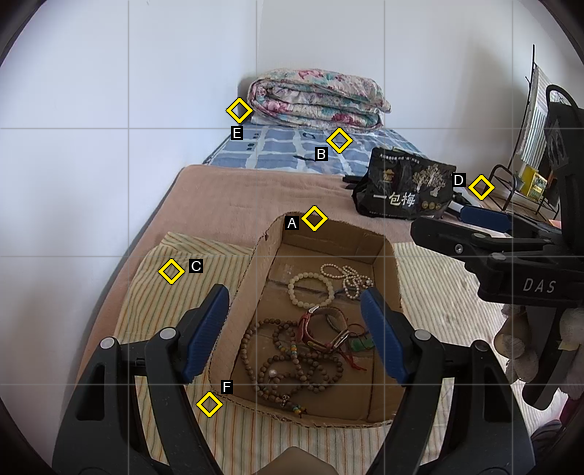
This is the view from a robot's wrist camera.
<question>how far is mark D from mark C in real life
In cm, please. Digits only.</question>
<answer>265.0</answer>
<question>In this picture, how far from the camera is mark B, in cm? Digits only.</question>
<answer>93.9</answer>
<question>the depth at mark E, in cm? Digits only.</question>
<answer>100.9</answer>
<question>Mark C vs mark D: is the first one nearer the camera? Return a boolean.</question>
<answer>True</answer>
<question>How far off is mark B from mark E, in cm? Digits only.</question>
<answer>52.4</answer>
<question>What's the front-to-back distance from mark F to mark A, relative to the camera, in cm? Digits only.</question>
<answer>15.6</answer>
